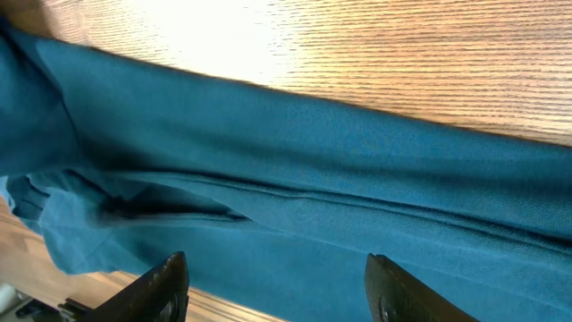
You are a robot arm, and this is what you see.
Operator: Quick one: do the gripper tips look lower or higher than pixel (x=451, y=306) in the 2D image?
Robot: Higher.
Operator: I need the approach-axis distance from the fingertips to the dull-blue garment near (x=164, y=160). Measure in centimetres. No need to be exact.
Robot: 17 cm.
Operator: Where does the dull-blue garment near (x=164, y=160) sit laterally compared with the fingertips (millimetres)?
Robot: Left 111 mm.
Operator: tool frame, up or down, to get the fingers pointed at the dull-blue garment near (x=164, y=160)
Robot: Down.
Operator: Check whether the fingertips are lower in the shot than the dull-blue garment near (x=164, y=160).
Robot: Yes.
